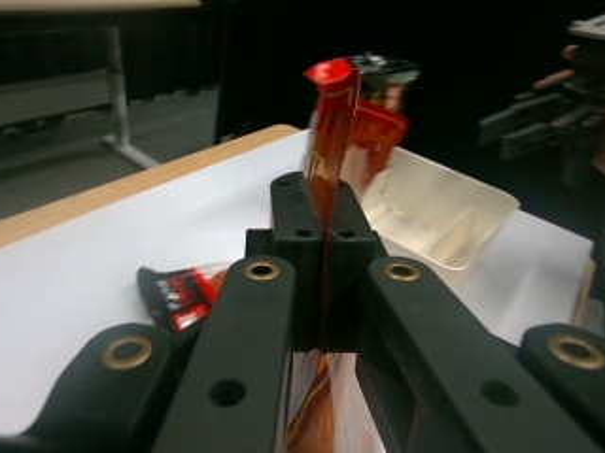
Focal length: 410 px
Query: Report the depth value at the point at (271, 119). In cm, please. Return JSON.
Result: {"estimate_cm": 169.0}
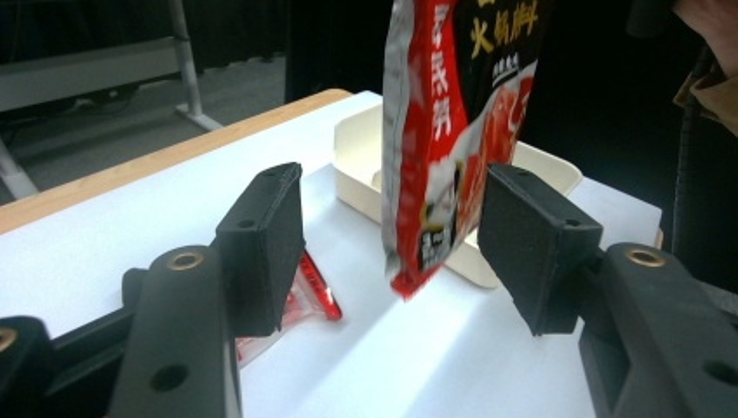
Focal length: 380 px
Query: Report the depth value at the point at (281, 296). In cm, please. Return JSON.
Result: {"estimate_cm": 8.6}
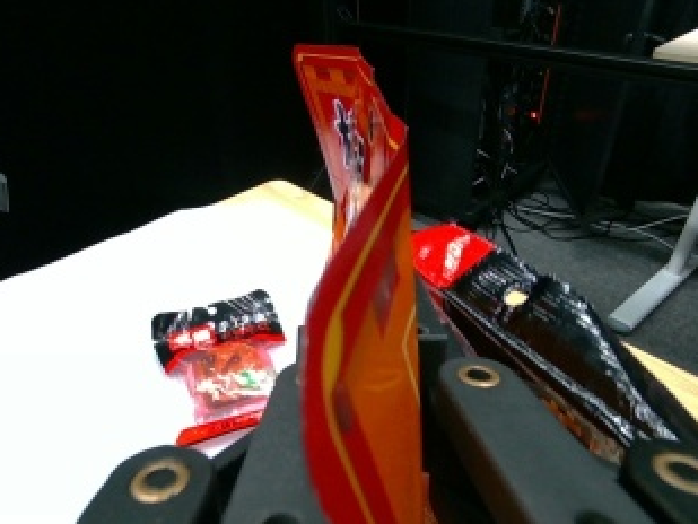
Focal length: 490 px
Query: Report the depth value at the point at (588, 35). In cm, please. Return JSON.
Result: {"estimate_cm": 168.9}
